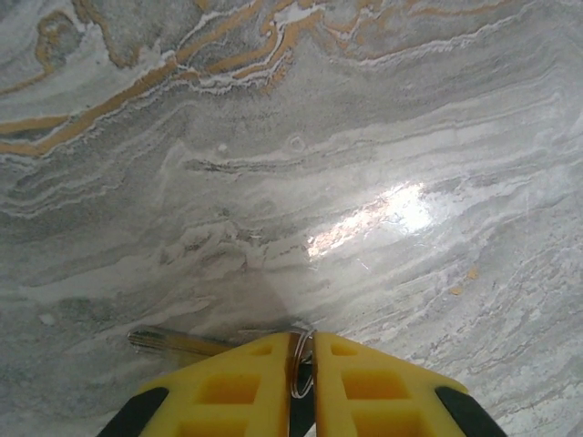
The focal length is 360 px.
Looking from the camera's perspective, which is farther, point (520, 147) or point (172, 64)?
point (520, 147)

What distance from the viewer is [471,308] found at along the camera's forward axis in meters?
0.12

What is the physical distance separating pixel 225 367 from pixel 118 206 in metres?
0.04

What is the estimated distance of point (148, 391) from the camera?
64mm

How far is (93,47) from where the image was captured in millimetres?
67

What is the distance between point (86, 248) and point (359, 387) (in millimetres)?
64

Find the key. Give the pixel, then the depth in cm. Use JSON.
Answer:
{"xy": [178, 342], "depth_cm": 8.8}

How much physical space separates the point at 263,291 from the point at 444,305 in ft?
0.20

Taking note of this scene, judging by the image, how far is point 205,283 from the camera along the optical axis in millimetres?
86

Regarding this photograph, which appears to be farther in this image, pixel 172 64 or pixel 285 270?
pixel 285 270

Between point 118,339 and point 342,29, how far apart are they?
88 mm

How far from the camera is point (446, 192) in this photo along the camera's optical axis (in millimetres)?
101

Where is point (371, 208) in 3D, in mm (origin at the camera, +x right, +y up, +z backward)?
(20, 3, -95)

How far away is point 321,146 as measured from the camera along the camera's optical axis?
0.281 ft

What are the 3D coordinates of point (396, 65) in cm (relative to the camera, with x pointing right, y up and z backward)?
(2.4, 3.7, -8.6)

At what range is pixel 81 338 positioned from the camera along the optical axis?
80 millimetres

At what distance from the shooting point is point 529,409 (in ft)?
0.47
